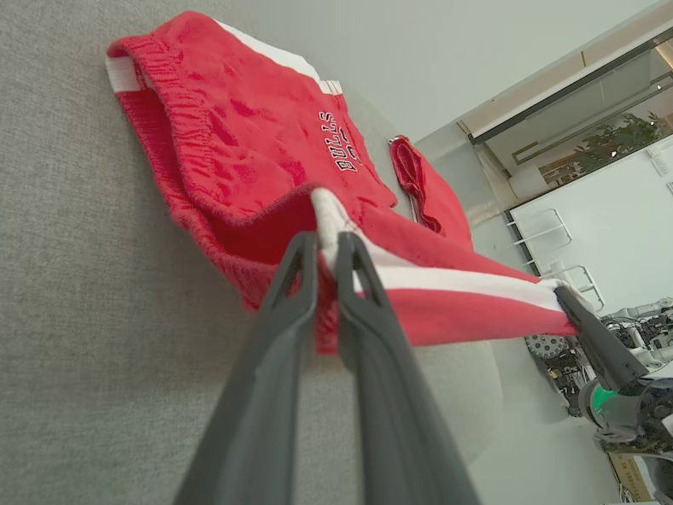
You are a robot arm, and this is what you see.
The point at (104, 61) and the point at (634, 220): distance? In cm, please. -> 401 centimeters
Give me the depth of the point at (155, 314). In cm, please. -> 18 centimeters
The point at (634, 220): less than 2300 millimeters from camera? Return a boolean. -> false
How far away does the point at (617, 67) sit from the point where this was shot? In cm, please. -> 377 centimeters
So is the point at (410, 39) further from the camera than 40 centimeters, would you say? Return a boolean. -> true
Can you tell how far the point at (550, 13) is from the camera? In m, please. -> 0.92 meters
